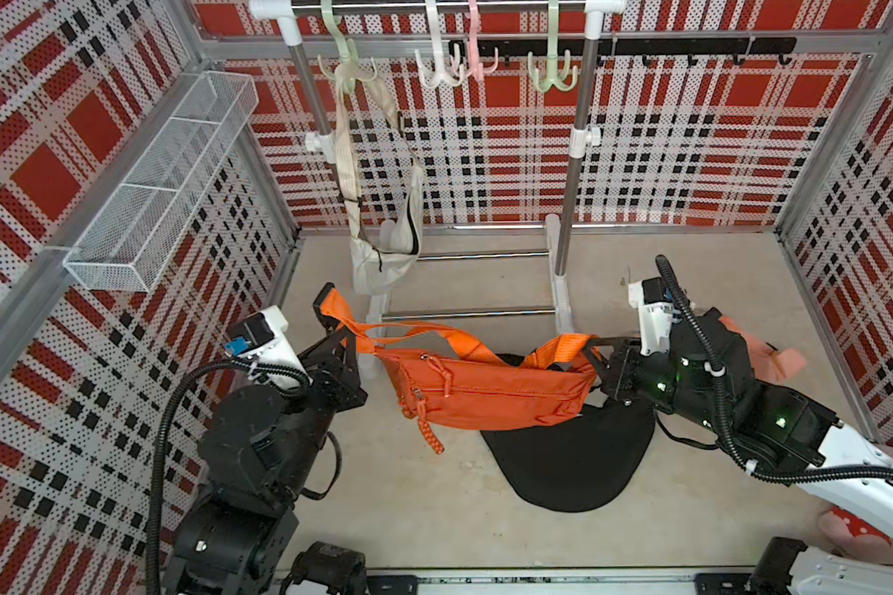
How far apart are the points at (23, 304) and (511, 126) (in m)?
0.810
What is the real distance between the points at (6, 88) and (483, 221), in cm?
86.0
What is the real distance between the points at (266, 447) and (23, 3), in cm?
61.1
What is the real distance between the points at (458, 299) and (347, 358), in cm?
49.3
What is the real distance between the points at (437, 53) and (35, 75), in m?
0.477
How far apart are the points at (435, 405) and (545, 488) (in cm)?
30.1
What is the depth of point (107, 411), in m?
0.724
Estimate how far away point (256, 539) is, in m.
0.434
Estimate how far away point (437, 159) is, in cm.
114.8
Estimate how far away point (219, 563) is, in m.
0.427
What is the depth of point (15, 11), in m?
0.594
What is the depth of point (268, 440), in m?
0.439
